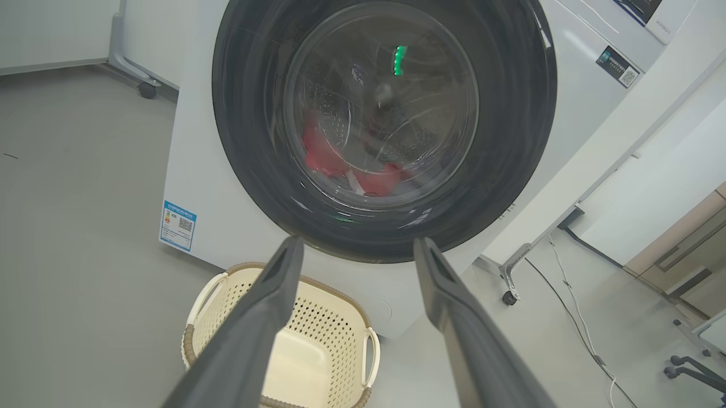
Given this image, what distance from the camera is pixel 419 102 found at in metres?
0.44

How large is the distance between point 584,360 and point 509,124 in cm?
128.8

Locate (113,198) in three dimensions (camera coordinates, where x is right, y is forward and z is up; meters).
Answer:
(-0.601, 0.643, 0.048)

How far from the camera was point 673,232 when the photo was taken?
8.840 ft

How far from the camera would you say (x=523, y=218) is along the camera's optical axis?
1.15 m

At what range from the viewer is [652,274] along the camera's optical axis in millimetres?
2959

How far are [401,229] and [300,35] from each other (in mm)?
334

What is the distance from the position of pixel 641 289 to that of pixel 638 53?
376.8 cm

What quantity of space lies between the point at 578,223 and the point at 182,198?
11.805ft

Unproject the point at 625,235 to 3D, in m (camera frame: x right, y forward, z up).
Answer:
(2.780, 2.844, -0.187)

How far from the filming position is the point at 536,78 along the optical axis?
1.128ft

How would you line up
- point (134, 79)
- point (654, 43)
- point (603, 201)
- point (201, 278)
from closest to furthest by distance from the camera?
1. point (654, 43)
2. point (201, 278)
3. point (134, 79)
4. point (603, 201)

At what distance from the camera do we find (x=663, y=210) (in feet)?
8.60

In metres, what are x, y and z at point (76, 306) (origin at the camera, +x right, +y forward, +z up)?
(-0.485, 0.444, -0.151)

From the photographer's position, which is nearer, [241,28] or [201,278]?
[241,28]

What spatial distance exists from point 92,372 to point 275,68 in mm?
532

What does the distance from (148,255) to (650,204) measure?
3.89 m

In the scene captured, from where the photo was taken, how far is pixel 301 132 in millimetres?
478

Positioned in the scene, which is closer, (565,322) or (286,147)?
(286,147)

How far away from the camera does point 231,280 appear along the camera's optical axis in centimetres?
48.7

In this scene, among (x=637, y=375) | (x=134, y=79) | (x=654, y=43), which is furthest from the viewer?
(x=637, y=375)

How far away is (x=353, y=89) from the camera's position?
451 millimetres

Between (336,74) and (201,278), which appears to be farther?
(201,278)
